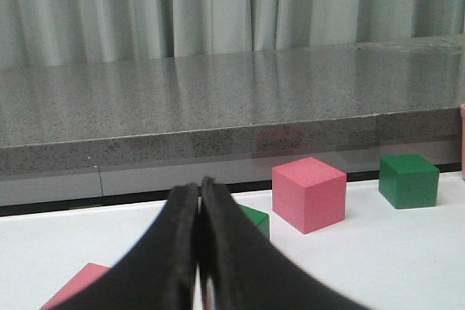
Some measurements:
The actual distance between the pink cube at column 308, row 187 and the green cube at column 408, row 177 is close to 13.2 cm.
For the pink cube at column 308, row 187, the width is 8.2 cm.
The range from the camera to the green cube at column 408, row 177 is 48.4 cm.
